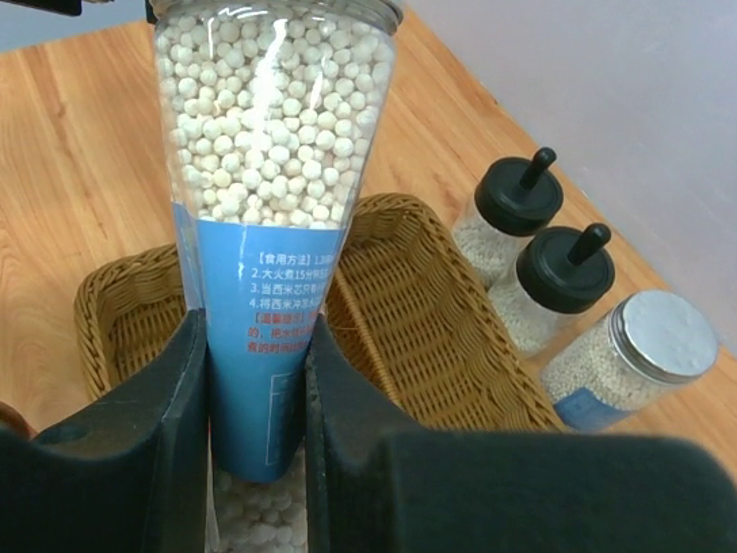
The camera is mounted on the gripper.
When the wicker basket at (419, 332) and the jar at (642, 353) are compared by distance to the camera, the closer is the jar.
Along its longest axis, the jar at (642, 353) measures 110 millimetres.
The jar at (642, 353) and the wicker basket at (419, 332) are 179 millimetres apart.
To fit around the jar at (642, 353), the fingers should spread 60 millimetres.
